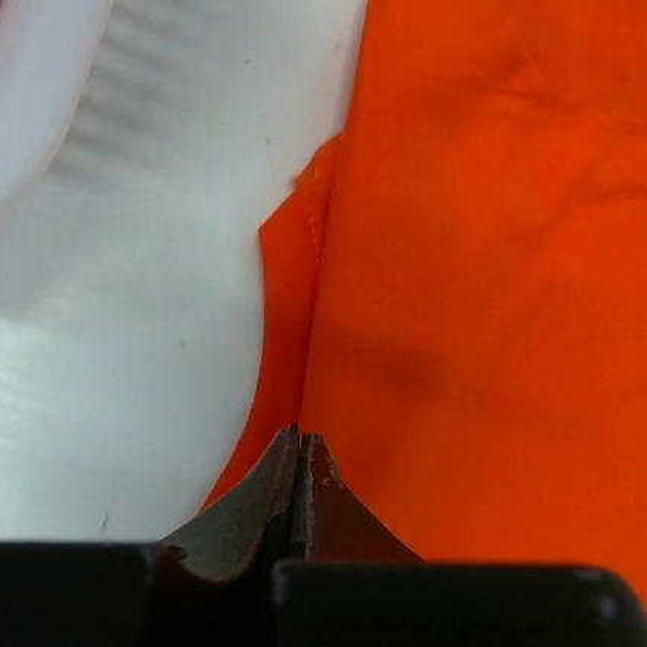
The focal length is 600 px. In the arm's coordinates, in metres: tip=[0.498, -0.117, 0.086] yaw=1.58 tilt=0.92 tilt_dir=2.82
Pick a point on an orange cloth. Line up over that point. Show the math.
Orange cloth: at (563, 222)
Where the gripper would land: (236, 416)
Offset right in the picture: about 0.138 m
Offset up in the picture: about 0.080 m
Picture right, in the arm's axes = (cos(yaw), sin(yaw)) = (cos(1.58), sin(1.58)) = (-0.009, 1.000)
Picture up, in the arm's axes = (-sin(yaw), cos(yaw)) = (-1.000, -0.009)
Move = offset right * picture right + offset up * picture up = 0.138 * (-0.009, 1.000) + 0.080 * (-1.000, -0.009) = (-0.081, 0.137) m
Goal = tip + move = (0.498, -0.117) + (-0.081, 0.137) = (0.417, 0.020) m
Distance to move = sqrt((-0.081)^2 + 0.137^2) = 0.159 m
Lined up already (within 0.02 m)? 0.159 >= 0.02, so no
